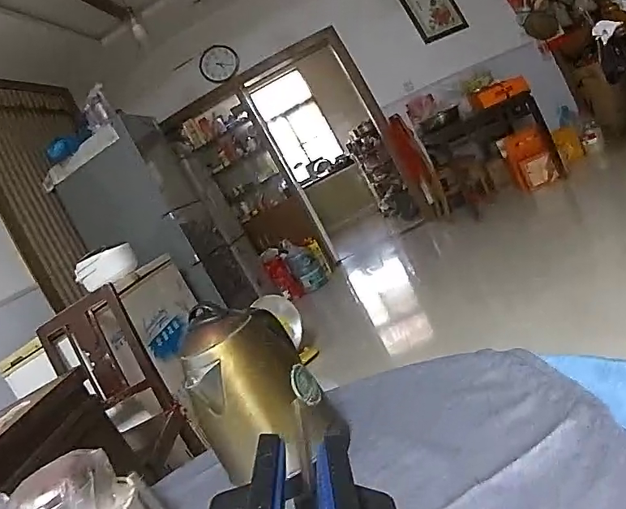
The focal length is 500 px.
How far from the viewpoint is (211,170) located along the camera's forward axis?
14.861 feet

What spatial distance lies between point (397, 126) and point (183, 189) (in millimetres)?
2007

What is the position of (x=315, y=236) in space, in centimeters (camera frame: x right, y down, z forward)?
(2.7, -16.6, 466.2)

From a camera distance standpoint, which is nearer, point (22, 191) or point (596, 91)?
point (22, 191)

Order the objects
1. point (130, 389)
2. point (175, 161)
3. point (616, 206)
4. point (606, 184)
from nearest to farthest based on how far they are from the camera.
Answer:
point (130, 389) → point (616, 206) → point (606, 184) → point (175, 161)

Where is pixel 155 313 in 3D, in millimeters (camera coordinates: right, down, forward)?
(-716, 261, 2179)

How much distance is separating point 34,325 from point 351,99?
138.81 inches

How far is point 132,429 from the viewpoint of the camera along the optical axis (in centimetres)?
152.3

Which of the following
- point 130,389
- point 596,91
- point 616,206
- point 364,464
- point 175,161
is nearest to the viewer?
point 364,464

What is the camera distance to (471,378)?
565mm

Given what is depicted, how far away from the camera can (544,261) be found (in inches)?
91.34

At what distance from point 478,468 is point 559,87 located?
4.72 metres

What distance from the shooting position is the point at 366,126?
184.61 inches

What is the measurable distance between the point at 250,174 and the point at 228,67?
1056 millimetres

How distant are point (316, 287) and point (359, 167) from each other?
1439 millimetres

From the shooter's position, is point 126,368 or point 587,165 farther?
point 587,165

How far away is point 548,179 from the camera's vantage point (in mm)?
3691

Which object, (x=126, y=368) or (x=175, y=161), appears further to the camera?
(x=175, y=161)

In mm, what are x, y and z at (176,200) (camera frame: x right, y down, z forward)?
(-845, -344, 3023)

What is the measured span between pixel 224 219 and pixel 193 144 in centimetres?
117.0

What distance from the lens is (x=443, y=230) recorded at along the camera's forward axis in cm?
386.5

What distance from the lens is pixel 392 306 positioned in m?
2.84

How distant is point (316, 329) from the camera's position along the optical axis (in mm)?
3132
